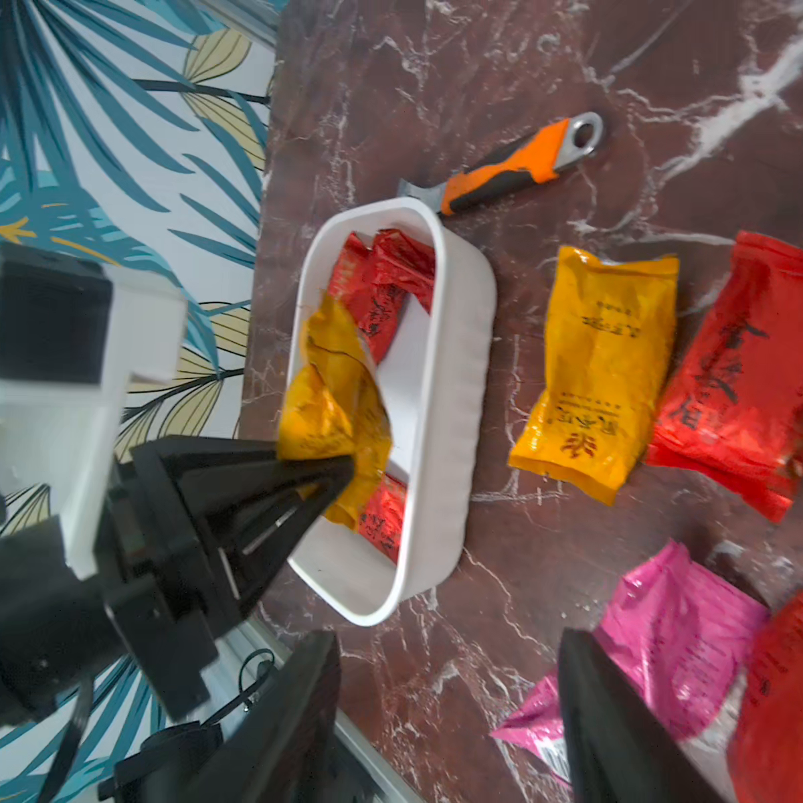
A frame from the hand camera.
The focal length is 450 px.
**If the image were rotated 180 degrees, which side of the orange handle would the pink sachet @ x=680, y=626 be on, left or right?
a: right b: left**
b: left

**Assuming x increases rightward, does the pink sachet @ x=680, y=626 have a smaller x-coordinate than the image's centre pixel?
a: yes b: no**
b: no

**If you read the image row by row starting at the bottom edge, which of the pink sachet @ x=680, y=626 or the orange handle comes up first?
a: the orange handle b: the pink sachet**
b: the pink sachet

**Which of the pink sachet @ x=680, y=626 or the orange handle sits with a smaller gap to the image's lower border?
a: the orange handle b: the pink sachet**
b: the pink sachet

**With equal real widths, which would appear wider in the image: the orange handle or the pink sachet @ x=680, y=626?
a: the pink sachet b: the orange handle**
a: the pink sachet

